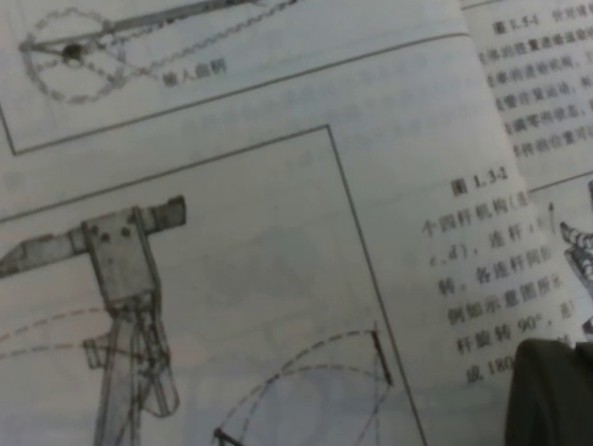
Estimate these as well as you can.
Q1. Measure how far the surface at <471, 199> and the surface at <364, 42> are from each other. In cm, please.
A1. approx. 3.5cm

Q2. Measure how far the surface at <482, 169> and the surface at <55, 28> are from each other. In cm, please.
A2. approx. 8.0cm

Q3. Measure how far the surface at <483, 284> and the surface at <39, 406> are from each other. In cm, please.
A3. approx. 7.8cm

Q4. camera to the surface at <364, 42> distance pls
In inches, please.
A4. approx. 5.3in

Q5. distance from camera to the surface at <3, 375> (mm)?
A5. approx. 112mm

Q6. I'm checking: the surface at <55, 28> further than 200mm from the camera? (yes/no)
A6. no

